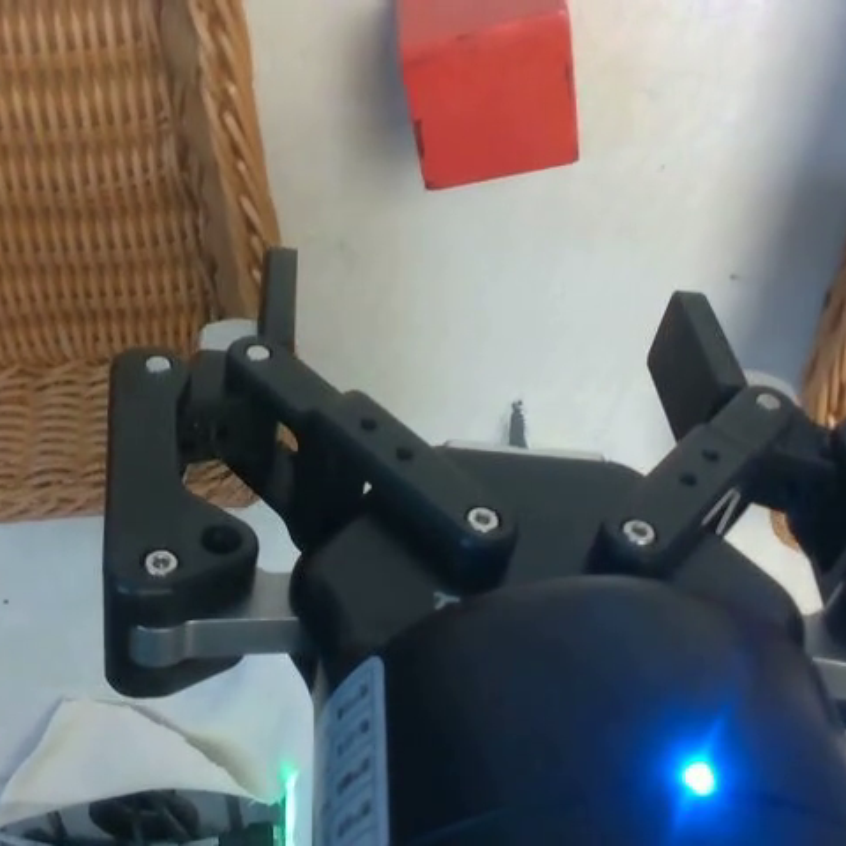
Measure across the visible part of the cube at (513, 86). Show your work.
Real span ≈ 4.7 cm
Opposite edges: (408, 95), (573, 82)
Span in pixels = √((573 − 408)² + (95 − 82)²) = 166 px
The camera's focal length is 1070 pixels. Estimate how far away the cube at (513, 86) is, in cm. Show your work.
Depth = focal length × real span / span in pixels = 1070 × 4.7 / 166 = 30.3 cm
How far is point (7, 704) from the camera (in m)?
0.618
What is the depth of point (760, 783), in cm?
9.9
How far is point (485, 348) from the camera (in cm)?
43.6
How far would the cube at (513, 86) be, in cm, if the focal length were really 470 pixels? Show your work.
Depth = focal length × real span / span in pixels = 470 × 4.7 / 166 = 13.3 cm
